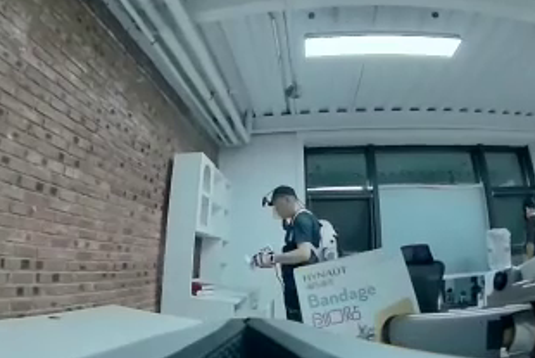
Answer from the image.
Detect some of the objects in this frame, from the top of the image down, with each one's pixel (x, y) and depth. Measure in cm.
- fluorescent ceiling light: [411, 45], 155.7 cm
- white shelf cabinet: [199, 213], 211.9 cm
- black office chair: [427, 274], 193.7 cm

